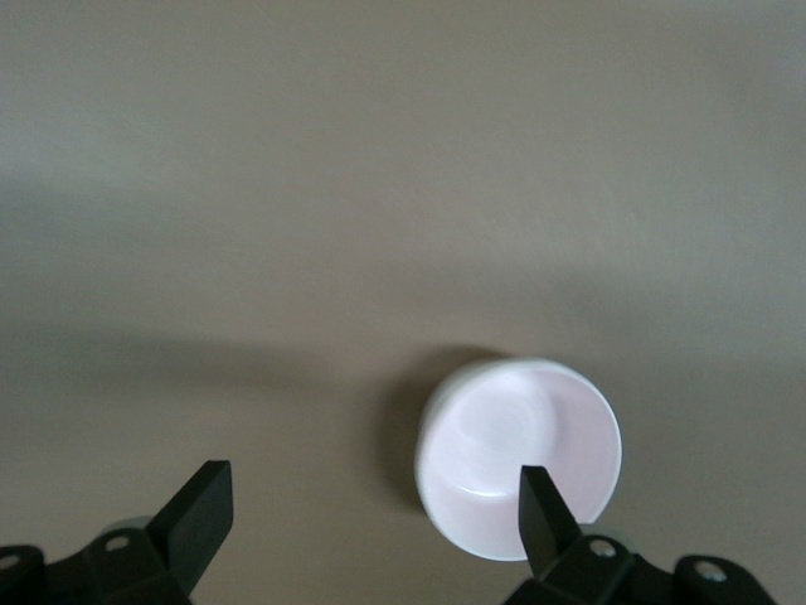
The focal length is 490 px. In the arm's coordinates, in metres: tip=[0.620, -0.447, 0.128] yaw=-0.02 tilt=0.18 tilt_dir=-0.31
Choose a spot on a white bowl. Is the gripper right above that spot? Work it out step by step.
White bowl: pixel (499, 416)
Spot straight below the gripper: (352, 382)
Error right in the picture ≈ 0.082 m
Error up in the picture ≈ -0.018 m
Picture right, in the arm's axes = (cos(yaw), sin(yaw)) = (cos(-0.02), sin(-0.02)) = (1.000, -0.020)
Picture up, in the arm's axes = (-sin(yaw), cos(yaw)) = (0.020, 1.000)
Move = error right × picture right + error up × picture up = 0.082 × (1.000, -0.020) + (-0.018) × (0.020, 1.000) = (0.082, -0.020) m
New position = tip + move = (0.620, -0.447) + (0.082, -0.020) = (0.702, -0.467) m
Length of the move = √(0.082² + (-0.020)²) = 0.084 m
Lined up (within 0.02 m)? 0.084 ≥ 0.02, so no
